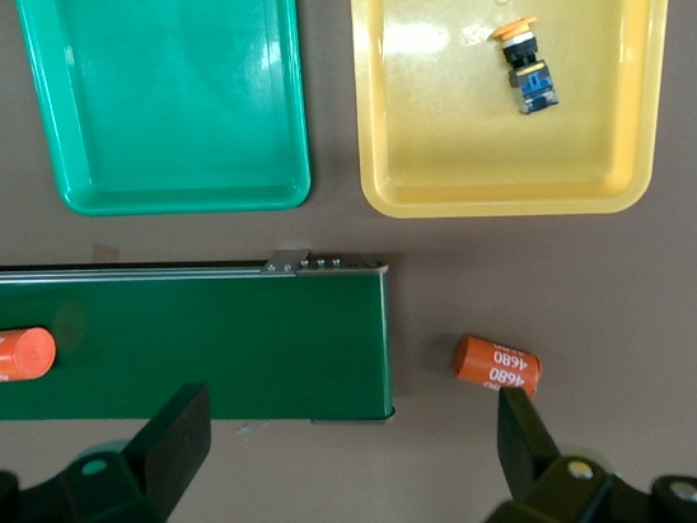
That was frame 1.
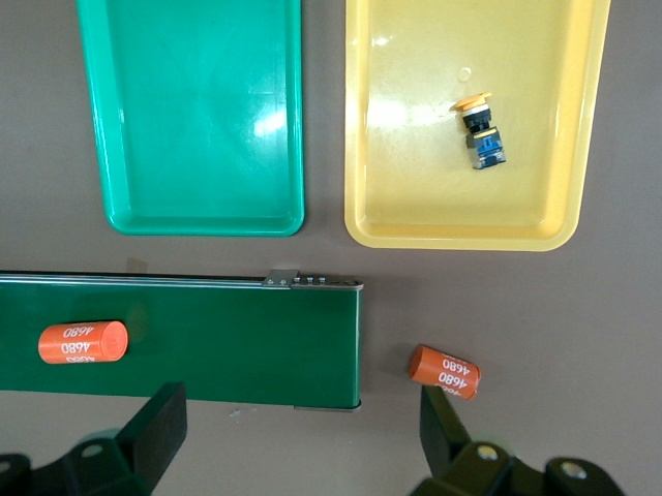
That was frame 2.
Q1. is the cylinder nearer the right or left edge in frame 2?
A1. Left.

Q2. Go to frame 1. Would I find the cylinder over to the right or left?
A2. Right.

